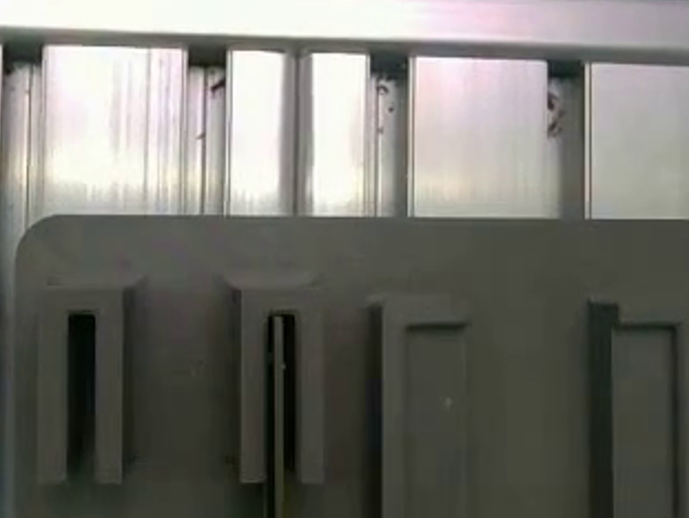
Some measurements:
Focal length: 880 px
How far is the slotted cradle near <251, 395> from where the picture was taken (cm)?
16.0 centimeters
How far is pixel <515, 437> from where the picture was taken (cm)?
18.9 centimeters
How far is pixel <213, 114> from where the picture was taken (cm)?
19.1 centimeters
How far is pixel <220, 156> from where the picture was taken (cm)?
19.0 centimeters
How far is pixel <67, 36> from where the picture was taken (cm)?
18.3 centimeters
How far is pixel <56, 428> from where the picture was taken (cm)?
15.1 centimeters
